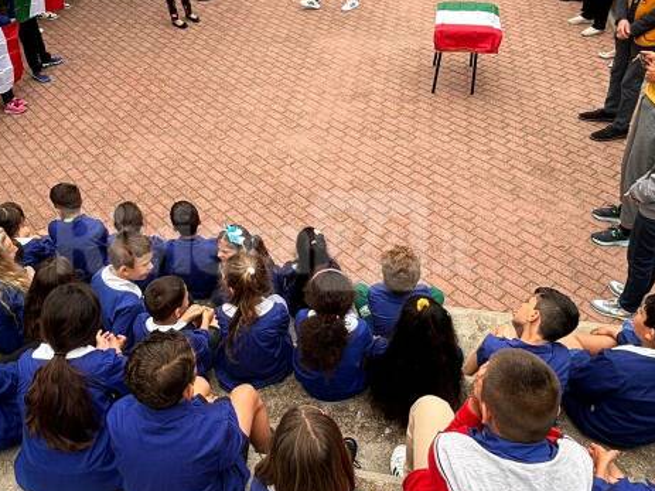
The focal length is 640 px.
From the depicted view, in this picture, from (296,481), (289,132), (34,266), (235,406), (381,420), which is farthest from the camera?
(289,132)

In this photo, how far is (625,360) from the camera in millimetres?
3006

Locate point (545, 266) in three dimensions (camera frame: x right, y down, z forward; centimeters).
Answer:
(166, 16, 516)

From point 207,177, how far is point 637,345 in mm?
4136

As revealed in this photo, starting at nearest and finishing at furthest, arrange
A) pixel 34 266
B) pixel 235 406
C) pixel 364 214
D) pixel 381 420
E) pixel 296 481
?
pixel 296 481
pixel 235 406
pixel 381 420
pixel 34 266
pixel 364 214

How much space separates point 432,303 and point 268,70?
5413 millimetres

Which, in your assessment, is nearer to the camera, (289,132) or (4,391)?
(4,391)

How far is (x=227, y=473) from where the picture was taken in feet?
8.92

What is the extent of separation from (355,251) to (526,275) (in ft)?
4.33

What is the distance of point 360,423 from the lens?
11.7ft

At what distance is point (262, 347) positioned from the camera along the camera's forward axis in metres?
3.38

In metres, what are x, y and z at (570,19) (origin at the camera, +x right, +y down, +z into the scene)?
(3.15, -2.98, 8.72)

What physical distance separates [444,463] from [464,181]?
13.4 ft

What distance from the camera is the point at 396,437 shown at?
11.4ft

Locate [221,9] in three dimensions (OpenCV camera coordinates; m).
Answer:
(-1.60, -3.51, 9.38)

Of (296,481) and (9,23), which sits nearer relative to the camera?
(296,481)

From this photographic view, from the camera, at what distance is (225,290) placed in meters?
3.62

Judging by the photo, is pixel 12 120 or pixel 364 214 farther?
pixel 12 120

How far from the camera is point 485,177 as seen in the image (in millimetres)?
6070

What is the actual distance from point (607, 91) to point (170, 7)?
5653 millimetres

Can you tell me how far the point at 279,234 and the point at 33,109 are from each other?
12.7ft

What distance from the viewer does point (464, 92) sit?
23.9ft

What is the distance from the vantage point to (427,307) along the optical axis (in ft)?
10.3
